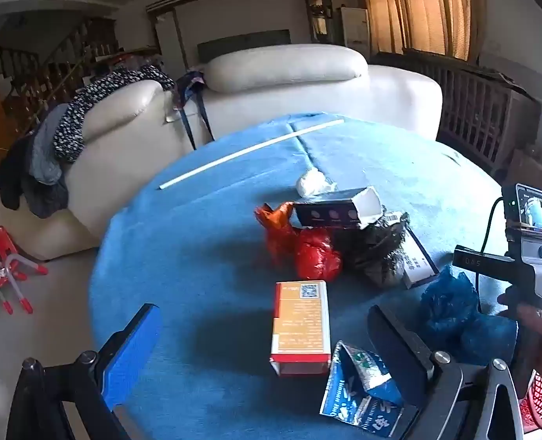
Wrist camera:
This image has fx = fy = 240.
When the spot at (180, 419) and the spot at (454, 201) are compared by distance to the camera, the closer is the spot at (180, 419).
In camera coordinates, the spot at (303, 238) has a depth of 27 cm.
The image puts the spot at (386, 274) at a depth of 23 cm.
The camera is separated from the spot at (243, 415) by 16 cm.
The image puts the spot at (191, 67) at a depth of 370 cm.
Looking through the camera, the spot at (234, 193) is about 44 cm away.
